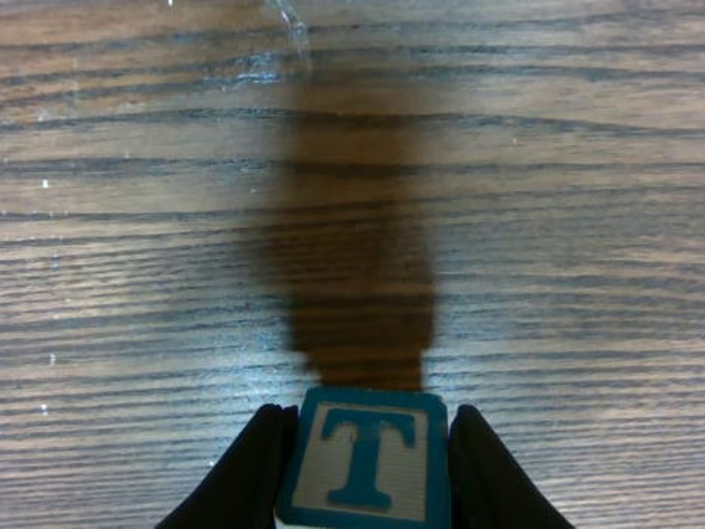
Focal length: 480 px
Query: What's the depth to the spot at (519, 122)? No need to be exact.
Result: 0.09 metres
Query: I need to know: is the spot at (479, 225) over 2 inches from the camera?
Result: yes
